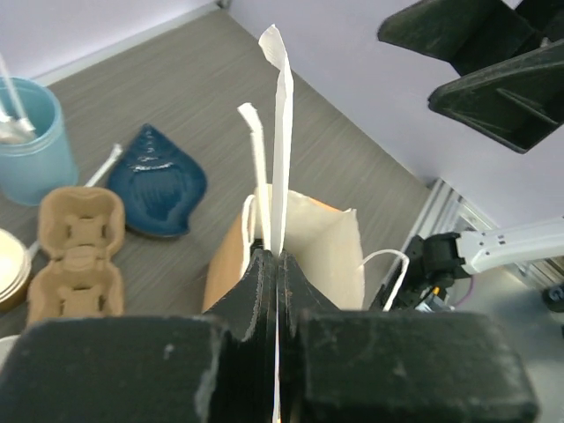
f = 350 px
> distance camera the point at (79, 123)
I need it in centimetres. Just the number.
59.9
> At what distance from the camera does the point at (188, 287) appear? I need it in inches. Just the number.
21.6
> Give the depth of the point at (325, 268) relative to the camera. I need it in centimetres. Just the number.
41.9
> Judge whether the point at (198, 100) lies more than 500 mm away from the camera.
yep
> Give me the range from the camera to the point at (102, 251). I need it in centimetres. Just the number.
47.4
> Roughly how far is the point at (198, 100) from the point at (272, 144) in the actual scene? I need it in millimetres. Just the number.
179
